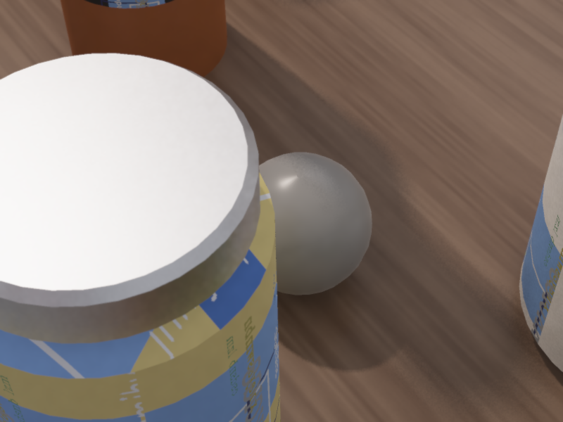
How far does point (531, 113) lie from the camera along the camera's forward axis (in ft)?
1.209

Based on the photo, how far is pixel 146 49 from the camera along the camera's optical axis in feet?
1.185

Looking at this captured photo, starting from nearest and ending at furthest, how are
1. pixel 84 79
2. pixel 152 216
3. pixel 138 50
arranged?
pixel 152 216 → pixel 84 79 → pixel 138 50

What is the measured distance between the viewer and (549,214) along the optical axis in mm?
272

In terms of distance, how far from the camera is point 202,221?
179 millimetres

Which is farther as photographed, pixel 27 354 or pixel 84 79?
pixel 84 79

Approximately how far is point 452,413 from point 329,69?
0.149 m

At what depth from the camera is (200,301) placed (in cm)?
18.3

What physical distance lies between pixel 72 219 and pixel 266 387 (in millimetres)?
67

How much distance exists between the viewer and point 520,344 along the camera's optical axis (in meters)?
0.305

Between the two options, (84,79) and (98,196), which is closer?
(98,196)

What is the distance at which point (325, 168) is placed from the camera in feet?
0.972

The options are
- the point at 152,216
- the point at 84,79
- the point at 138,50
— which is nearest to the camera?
the point at 152,216

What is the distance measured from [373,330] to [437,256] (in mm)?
36

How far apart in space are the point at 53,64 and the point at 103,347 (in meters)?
0.061

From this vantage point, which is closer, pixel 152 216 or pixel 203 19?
pixel 152 216

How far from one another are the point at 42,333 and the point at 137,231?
2.4 cm

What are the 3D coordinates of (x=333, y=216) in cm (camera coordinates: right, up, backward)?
(1.5, -0.1, -28.9)

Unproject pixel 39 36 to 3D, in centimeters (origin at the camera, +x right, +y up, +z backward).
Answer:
(-9.5, 6.8, -40.0)

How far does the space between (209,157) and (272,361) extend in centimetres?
5.7

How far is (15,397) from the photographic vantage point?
19.3 cm

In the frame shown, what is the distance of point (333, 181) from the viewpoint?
11.56 inches

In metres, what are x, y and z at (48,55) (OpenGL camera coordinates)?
(-0.089, 0.059, -0.393)
